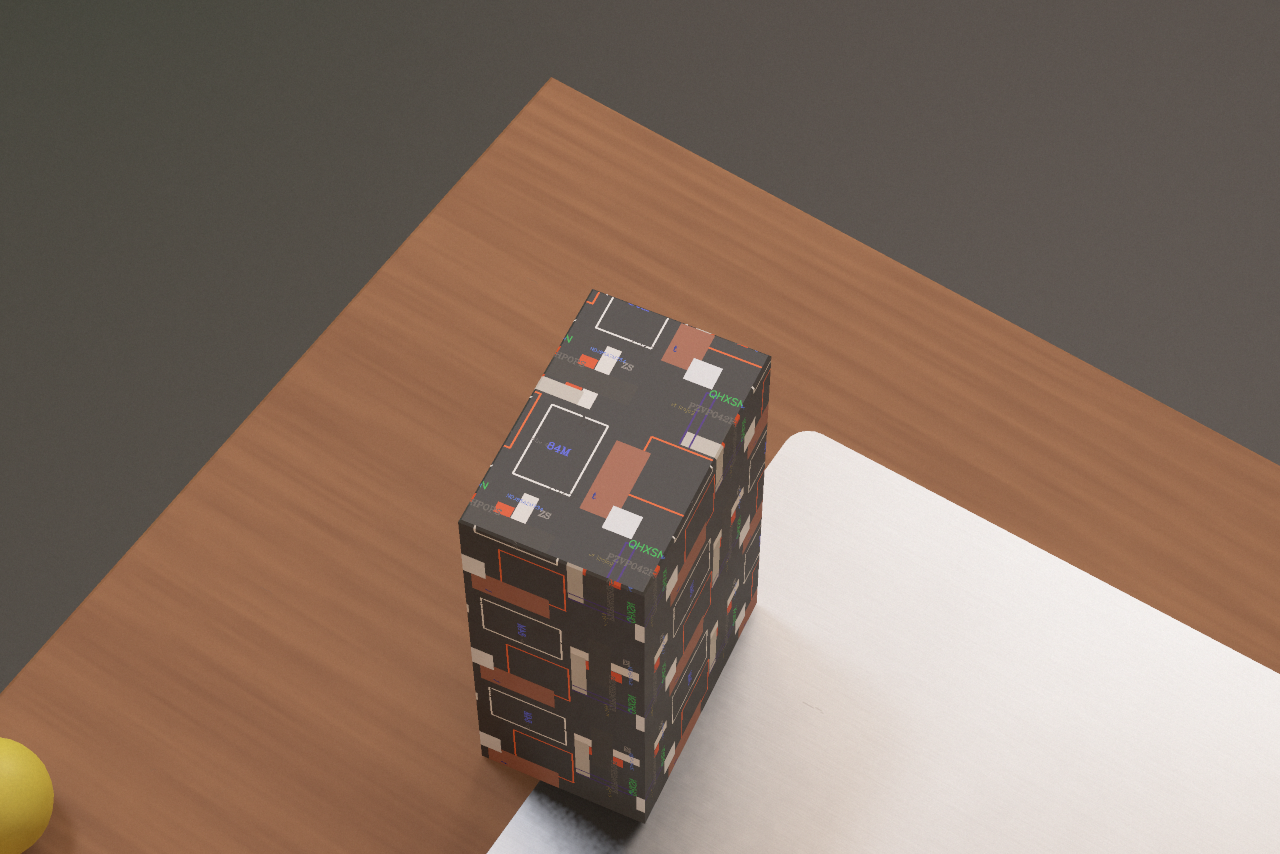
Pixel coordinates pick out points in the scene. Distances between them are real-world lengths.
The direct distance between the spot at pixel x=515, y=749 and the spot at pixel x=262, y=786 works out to 92 mm.
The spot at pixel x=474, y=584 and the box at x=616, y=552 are 60 mm apart.
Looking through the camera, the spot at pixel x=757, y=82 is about 2067 mm away.
